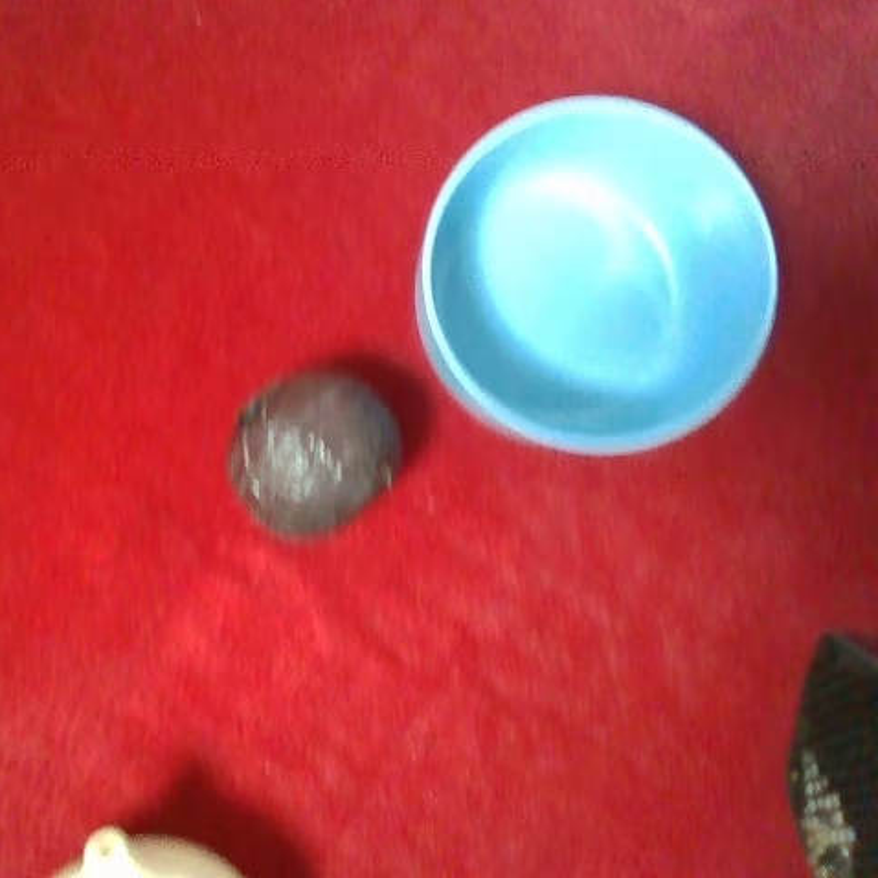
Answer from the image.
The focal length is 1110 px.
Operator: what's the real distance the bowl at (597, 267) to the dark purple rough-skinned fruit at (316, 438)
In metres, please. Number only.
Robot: 0.134
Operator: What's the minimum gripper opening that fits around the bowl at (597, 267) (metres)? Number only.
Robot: 0.118
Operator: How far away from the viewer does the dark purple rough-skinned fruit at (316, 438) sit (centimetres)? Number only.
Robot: 35.7
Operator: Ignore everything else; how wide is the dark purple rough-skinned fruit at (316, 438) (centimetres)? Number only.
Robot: 5.7
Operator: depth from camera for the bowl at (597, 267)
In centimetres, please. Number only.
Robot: 41.3
